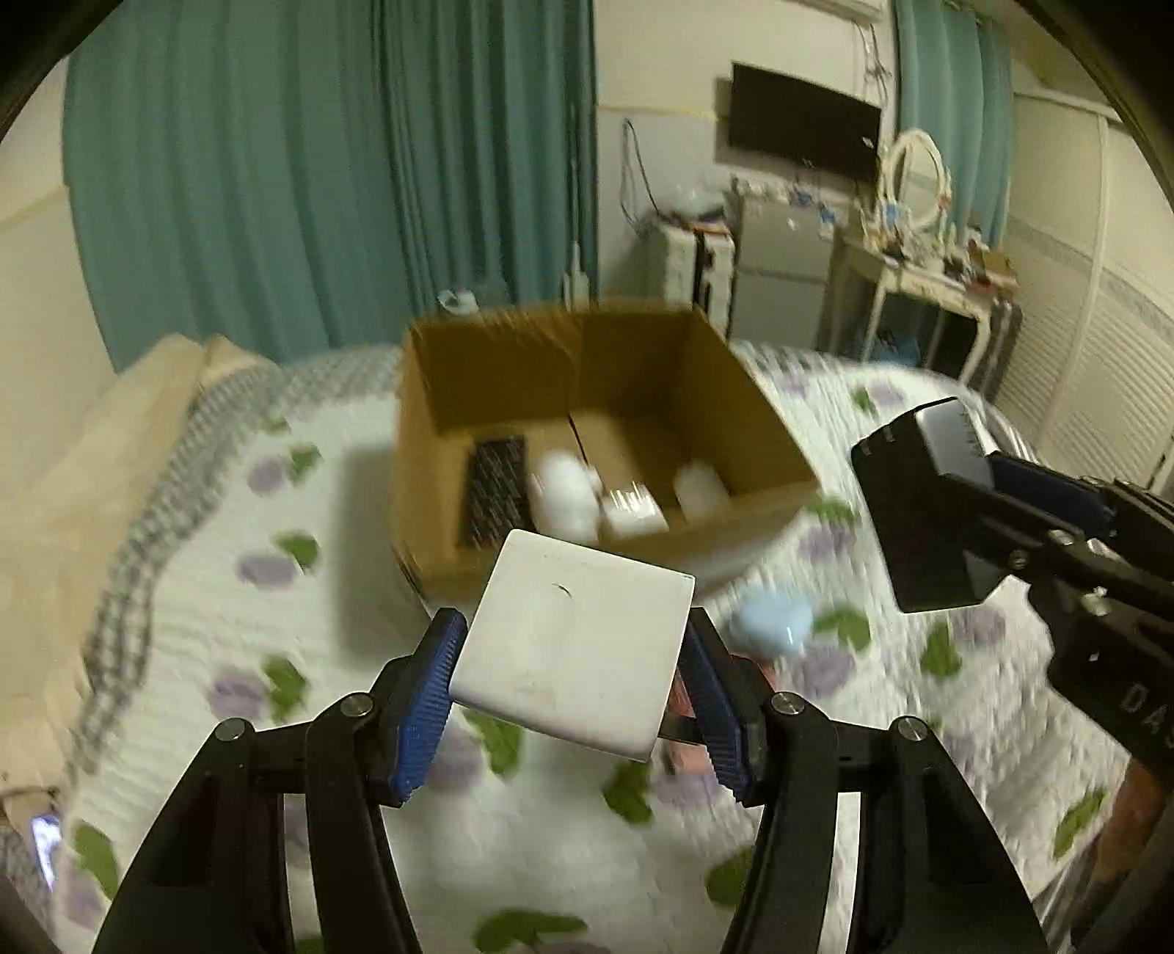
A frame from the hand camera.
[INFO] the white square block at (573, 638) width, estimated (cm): 4.9
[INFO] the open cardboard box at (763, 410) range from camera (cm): 26.1
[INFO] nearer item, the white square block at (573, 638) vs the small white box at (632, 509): white square block
